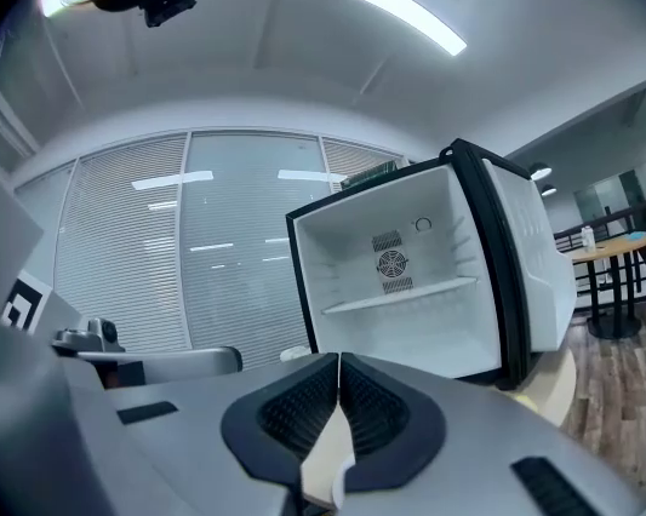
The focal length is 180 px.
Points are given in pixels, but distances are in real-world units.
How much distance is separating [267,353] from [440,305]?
3.187ft

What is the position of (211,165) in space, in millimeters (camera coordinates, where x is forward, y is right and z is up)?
(1193, -832, 682)

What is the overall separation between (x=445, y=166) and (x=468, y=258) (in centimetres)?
20.1

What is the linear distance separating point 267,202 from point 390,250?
40.02 inches

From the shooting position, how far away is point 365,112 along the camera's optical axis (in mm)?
2020

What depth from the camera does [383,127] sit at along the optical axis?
2062mm

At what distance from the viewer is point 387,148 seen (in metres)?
1.931

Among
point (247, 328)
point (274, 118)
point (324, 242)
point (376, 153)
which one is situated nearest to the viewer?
point (324, 242)

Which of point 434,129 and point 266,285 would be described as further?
point 434,129

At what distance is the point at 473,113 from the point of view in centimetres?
177.1

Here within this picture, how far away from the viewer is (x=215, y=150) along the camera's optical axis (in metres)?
1.232

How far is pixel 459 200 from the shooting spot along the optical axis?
29.3 cm

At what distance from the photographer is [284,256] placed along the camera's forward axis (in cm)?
120.9

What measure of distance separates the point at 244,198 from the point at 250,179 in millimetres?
164

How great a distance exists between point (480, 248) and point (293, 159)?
153.8 cm

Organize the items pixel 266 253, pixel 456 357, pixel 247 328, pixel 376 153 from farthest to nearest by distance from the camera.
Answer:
pixel 376 153 > pixel 266 253 > pixel 247 328 > pixel 456 357

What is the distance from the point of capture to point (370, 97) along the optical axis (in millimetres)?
1954

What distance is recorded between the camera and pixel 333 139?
5.425 feet

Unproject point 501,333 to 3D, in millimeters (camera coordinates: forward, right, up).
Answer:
(231, 324, -139)

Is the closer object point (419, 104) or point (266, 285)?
point (266, 285)

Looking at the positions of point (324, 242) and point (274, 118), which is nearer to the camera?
point (324, 242)

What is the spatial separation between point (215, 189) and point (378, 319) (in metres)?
1.299

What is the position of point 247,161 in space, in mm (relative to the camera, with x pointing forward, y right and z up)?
(1302, -590, 742)
